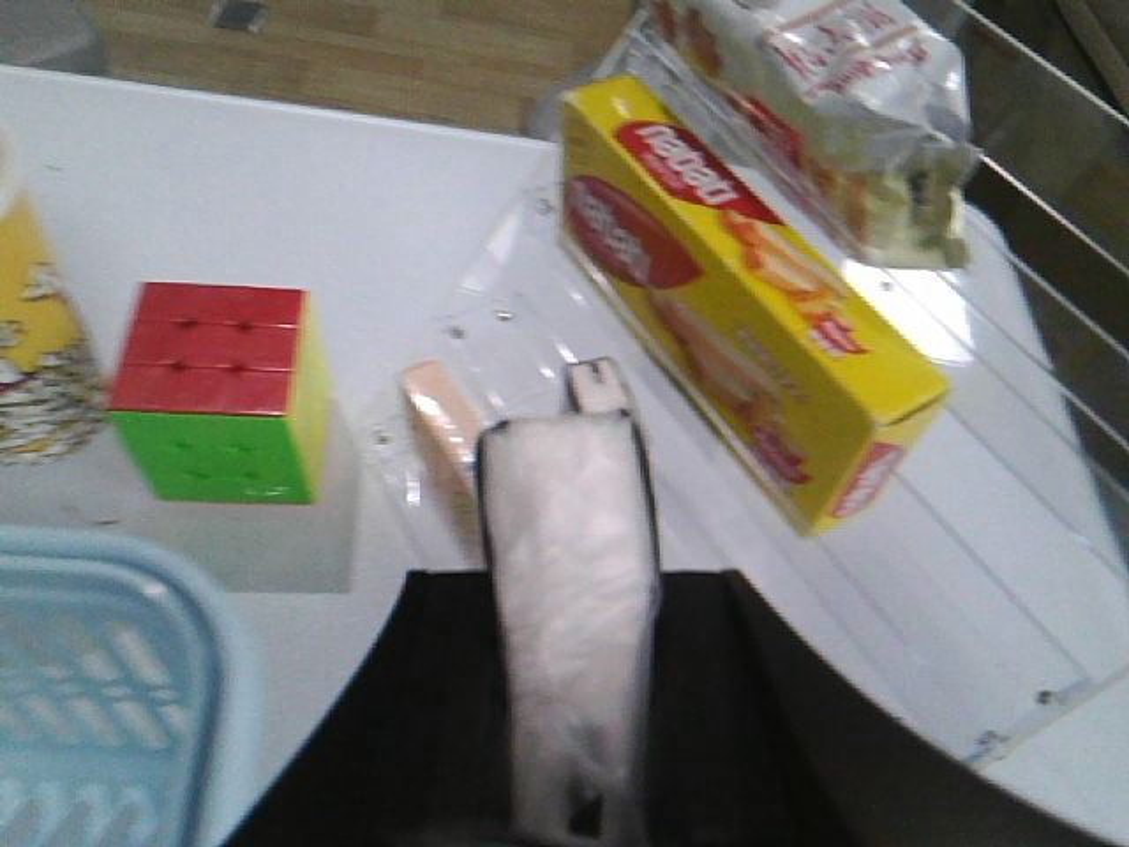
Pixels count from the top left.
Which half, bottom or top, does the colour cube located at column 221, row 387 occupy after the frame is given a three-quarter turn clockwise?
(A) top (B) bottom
B
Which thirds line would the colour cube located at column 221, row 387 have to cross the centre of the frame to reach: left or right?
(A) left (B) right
B
